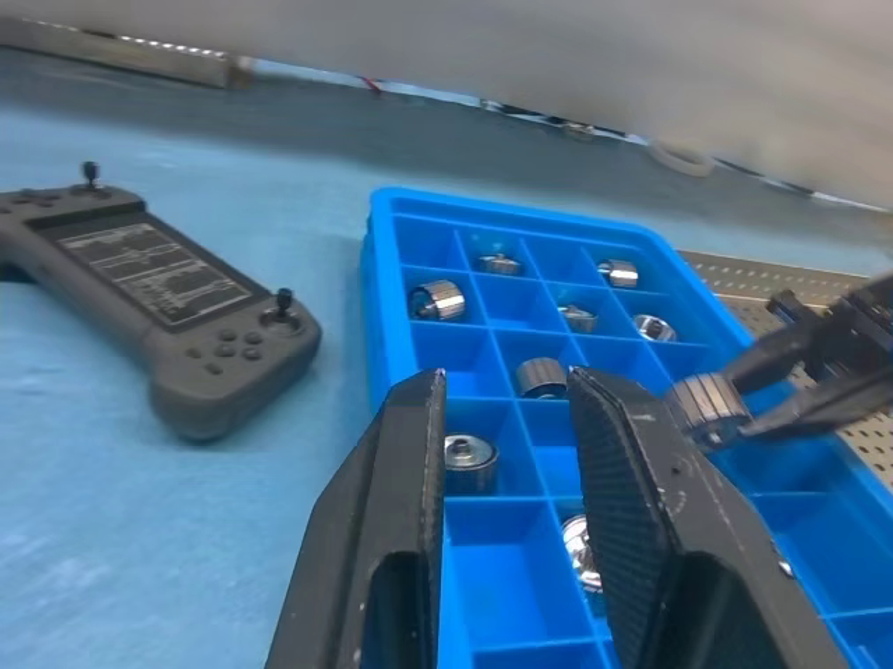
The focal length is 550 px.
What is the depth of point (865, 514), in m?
0.242
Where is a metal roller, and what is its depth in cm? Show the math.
Location: (708, 407)
Endpoints: (691, 377), (726, 442)
Size in pixels = sqrt((726 - 691)^2 + (442 - 377)^2) = 74 px
True size: about 3.1 cm
Distance = focal length * true size / size in pixels = 550 * 3.1 / 74 = 23.0 cm
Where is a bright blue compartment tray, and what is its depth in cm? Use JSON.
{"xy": [516, 612], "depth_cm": 20.2}
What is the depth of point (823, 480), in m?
0.261
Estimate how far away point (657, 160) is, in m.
0.755
